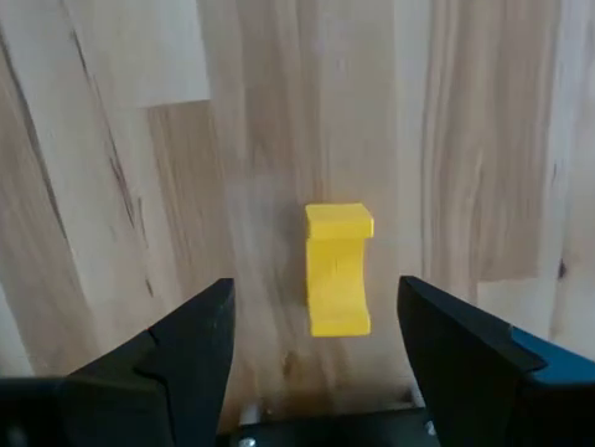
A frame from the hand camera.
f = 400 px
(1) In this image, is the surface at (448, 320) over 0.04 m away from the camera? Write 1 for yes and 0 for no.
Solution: 1
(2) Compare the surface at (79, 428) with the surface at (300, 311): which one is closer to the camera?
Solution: The surface at (79, 428)
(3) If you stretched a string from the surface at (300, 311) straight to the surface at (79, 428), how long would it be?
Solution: 0.197 m
